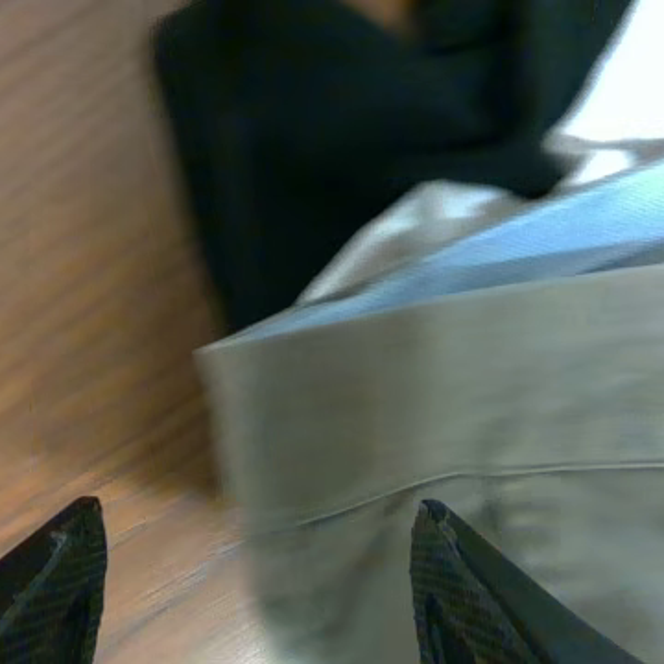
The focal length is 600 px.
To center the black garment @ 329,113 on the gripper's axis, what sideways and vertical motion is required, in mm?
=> Move 17 millimetres to the right and 58 millimetres up.
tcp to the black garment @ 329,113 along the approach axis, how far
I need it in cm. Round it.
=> Something like 9 centimetres.
